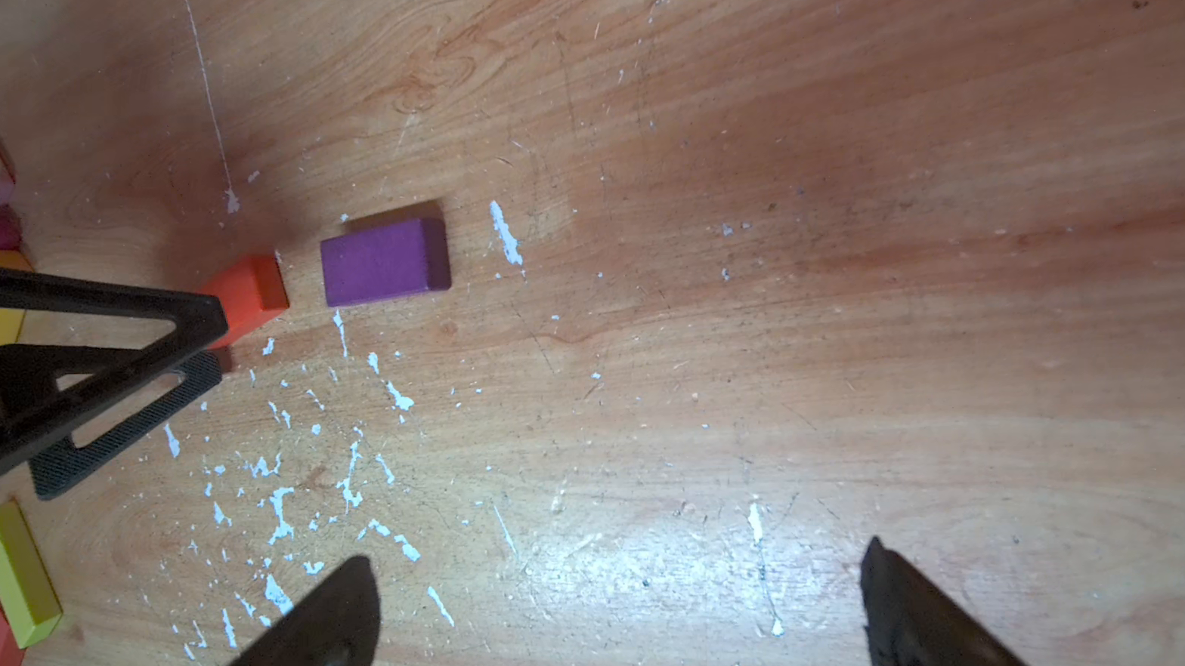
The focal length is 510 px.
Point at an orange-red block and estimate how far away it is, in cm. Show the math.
Position in the image: (251, 294)
Opposite edges: (223, 271), (258, 327)
Span in pixels = √((258 − 223)² + (327 − 271)²) = 66 px
Real span ≈ 3.3 cm
Distance from the camera = focal length × real span ÷ span in pixels = 510 × 3.3 ÷ 66 = 25.5 cm
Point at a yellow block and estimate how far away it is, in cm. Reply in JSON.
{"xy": [24, 568], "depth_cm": 34.9}
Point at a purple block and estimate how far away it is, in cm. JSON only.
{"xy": [382, 263], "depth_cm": 21.8}
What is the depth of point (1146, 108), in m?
0.136
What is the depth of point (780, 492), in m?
0.173
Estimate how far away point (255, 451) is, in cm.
27.2
